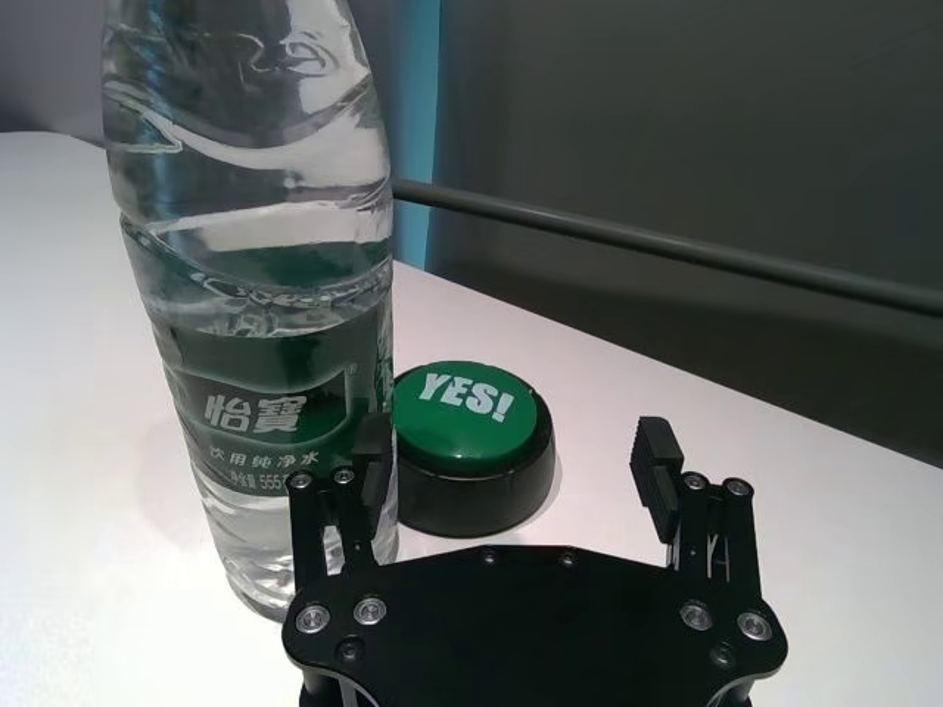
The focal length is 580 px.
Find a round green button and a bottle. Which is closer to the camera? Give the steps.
Round green button: pixel (466, 413), depth ≈ 23.8 cm
Bottle: pixel (246, 143), depth ≈ 11.3 cm
Depths: 11.3 < 23.8
Closer to the camera: bottle
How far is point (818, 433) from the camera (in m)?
0.302
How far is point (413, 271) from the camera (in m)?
0.421
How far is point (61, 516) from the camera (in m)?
0.227
